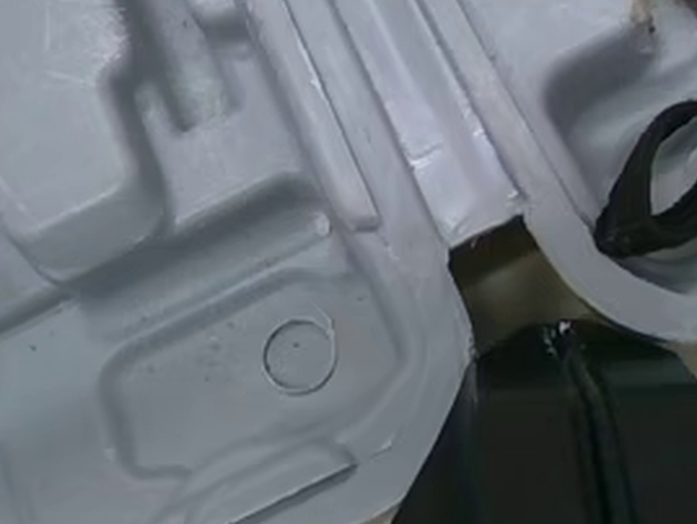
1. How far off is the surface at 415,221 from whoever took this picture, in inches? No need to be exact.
Around 4 in
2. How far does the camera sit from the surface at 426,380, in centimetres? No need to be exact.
Around 9 cm
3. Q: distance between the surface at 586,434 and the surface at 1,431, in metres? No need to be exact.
Around 0.07 m
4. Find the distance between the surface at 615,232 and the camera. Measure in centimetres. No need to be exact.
Around 9 cm
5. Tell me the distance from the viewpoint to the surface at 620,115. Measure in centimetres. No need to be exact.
Around 10 cm
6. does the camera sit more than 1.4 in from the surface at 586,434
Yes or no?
Yes
